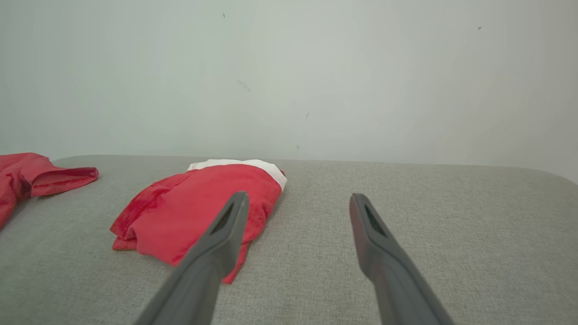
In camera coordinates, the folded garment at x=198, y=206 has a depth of 0.279 metres.
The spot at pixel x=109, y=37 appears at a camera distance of 0.686 metres.
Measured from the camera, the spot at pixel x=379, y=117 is 0.648 metres away.
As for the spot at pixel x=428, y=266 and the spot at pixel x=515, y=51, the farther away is the spot at pixel x=515, y=51.
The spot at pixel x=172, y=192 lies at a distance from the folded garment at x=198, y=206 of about 0.046 metres.
